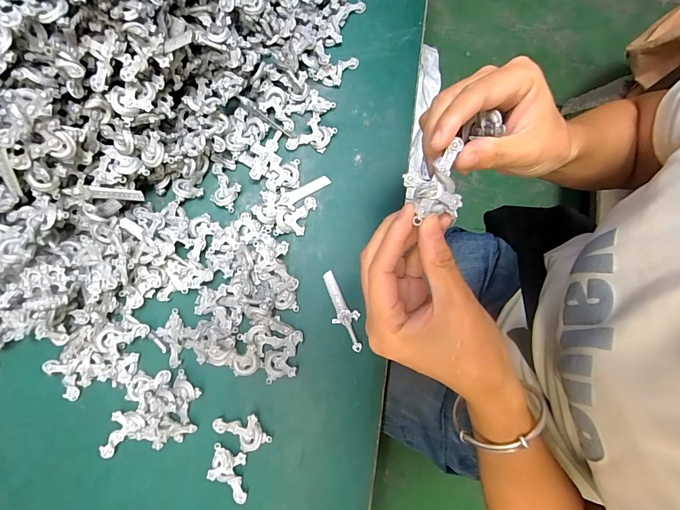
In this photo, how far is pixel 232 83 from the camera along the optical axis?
361 millimetres

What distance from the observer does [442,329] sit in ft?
0.653

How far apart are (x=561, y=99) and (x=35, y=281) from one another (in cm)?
148.2

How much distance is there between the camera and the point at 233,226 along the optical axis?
35.3cm

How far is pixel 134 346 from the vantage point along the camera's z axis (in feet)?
1.112

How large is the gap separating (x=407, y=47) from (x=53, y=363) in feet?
1.514

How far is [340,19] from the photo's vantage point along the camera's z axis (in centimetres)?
39.2

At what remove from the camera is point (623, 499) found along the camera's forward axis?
225 millimetres

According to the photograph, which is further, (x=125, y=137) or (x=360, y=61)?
(x=360, y=61)

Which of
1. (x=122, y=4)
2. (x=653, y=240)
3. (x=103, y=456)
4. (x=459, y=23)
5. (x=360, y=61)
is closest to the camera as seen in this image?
(x=653, y=240)

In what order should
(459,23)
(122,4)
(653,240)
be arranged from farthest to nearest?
(459,23) > (122,4) > (653,240)

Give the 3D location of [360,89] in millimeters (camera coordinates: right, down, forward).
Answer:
(22, -174, 388)

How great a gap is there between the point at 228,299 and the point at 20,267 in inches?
6.26

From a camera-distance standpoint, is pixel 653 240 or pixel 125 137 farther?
pixel 125 137

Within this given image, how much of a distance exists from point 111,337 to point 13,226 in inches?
4.70

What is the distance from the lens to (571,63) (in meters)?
1.244

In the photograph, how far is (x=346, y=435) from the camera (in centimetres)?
33.2

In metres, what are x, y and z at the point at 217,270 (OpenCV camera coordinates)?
(-0.115, 0.014, 0.344)

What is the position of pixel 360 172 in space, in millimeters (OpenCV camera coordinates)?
(21, -84, 372)

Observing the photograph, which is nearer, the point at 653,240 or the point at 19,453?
the point at 653,240

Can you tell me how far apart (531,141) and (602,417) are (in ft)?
0.577

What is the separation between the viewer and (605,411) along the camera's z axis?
0.228 metres

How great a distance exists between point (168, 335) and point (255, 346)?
0.082 m
